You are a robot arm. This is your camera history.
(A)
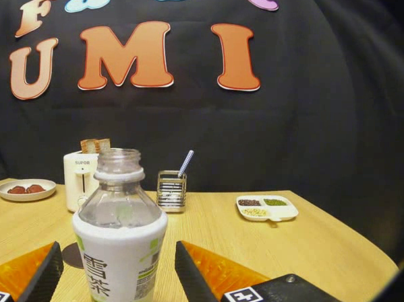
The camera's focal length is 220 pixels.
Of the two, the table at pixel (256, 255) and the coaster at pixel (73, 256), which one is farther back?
table

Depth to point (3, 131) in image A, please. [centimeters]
71.7

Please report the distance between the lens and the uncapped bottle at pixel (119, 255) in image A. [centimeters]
10.9

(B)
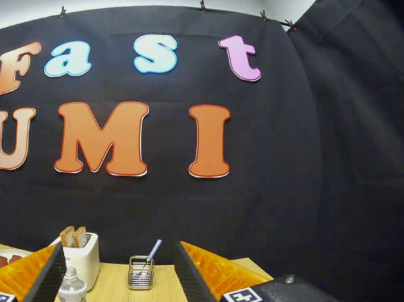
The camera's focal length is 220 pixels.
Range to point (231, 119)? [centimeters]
86.3

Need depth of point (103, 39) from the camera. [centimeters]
84.3

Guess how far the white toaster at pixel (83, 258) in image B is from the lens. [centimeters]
43.4

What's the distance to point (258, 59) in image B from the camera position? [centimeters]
96.8

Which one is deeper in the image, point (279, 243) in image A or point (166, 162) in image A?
point (166, 162) in image A

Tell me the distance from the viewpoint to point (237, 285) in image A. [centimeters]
9.4

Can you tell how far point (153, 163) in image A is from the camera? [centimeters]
73.0

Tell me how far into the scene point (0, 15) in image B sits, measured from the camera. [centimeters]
81.6

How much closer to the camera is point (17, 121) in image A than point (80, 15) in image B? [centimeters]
15.9

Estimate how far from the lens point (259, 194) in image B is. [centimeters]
83.9

